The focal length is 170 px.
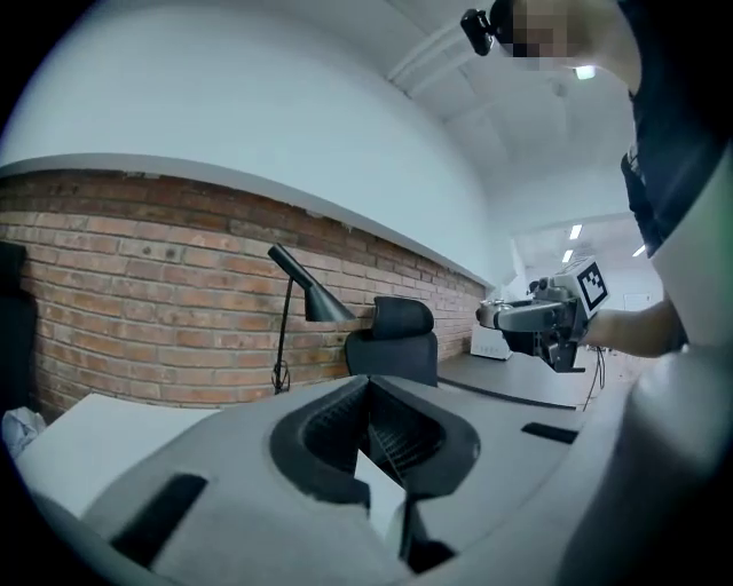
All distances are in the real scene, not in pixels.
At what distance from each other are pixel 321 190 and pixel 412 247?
54.7cm

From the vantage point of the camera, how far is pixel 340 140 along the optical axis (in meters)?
0.556

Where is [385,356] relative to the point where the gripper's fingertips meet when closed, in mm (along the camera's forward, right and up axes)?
(549, 74, -206)

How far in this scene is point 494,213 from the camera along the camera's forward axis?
73.98 inches

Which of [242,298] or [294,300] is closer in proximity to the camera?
[242,298]

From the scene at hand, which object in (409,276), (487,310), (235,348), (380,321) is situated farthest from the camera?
(409,276)

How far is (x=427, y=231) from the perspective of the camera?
866 millimetres

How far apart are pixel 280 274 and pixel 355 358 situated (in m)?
0.391

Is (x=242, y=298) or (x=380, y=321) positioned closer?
(x=242, y=298)

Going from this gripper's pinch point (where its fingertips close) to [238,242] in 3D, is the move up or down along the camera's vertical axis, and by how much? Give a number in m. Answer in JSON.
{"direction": "up", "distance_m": 0.210}

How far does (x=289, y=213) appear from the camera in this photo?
570 mm

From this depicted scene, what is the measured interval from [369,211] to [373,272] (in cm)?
28.4

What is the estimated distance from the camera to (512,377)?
0.703 m

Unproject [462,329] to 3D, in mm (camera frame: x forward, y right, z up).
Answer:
(1386, 857, -333)

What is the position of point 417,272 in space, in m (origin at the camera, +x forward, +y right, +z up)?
(1.008, 0.316, 0.110)

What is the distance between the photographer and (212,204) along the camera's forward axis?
0.410 m

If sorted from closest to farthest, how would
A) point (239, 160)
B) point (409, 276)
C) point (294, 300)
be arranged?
point (239, 160) → point (294, 300) → point (409, 276)

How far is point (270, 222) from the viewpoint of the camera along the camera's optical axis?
1.744 ft

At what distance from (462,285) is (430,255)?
68.2 cm

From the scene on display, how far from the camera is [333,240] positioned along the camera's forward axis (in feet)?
2.229

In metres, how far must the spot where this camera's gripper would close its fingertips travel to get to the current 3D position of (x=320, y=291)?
0.383

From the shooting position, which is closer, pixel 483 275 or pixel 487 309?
pixel 487 309

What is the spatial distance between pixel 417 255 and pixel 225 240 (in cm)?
95.6

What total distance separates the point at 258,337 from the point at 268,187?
0.466 m

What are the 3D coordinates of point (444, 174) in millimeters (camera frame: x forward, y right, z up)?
(1122, 623, 910)

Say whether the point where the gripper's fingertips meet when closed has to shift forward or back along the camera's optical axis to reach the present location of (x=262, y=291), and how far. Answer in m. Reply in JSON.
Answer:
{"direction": "forward", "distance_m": 0.401}

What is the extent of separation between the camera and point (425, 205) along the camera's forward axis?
0.879 metres
